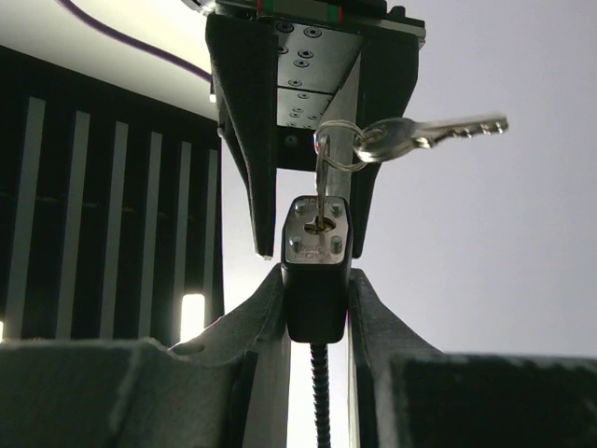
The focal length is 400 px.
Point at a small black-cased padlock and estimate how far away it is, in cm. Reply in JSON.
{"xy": [317, 249], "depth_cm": 10.2}
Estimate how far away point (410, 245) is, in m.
0.755
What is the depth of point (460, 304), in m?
0.694
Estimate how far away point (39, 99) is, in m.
2.207
